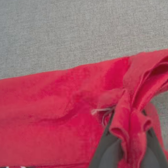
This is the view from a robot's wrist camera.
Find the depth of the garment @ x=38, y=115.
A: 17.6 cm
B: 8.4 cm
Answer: A
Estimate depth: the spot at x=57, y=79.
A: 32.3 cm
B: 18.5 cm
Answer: B
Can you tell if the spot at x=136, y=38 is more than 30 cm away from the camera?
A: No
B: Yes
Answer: A
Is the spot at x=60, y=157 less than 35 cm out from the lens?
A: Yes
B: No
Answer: A
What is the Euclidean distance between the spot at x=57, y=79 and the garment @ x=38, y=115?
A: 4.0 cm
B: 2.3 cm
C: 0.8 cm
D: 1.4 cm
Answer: A
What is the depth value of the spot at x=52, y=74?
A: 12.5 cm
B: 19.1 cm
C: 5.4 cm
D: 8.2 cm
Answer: B
